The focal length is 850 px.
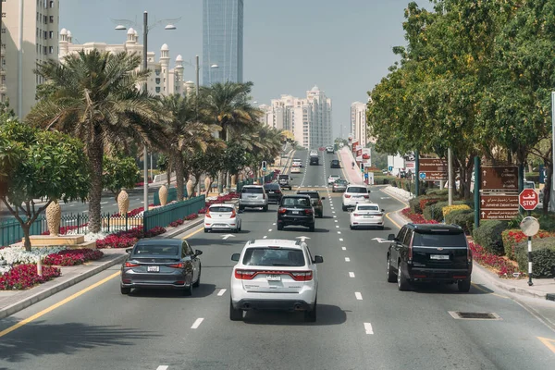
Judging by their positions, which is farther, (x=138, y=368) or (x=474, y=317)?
(x=474, y=317)

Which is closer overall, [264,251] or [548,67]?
[264,251]

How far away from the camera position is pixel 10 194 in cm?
2625

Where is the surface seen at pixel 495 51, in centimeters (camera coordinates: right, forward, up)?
(747, 2922, 458)

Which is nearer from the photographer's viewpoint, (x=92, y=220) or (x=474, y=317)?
(x=474, y=317)

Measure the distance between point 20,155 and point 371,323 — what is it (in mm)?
13235

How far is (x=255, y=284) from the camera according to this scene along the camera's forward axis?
16.4 meters

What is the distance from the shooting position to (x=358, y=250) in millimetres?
34156

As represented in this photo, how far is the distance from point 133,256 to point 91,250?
8650 millimetres

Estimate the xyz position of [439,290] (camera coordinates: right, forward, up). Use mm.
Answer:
(4314, 22656, -2814)

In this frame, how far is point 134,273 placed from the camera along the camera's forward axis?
1995cm

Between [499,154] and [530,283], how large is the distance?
84.9 feet

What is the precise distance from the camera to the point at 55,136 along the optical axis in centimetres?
2798

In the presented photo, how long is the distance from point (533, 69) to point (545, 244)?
6.54 meters

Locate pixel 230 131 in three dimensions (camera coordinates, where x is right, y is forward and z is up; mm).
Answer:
(-4356, 79500, 4959)

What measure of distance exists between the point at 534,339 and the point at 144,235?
23.7 metres

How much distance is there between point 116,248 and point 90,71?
24.1ft

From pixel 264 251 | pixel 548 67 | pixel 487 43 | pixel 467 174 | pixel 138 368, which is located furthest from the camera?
pixel 467 174

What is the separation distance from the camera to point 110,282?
76.5 feet

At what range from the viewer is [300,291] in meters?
16.4

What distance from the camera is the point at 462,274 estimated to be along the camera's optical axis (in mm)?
21406

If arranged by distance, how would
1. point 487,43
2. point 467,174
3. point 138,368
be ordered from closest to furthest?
point 138,368
point 487,43
point 467,174

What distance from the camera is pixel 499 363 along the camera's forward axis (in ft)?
43.3
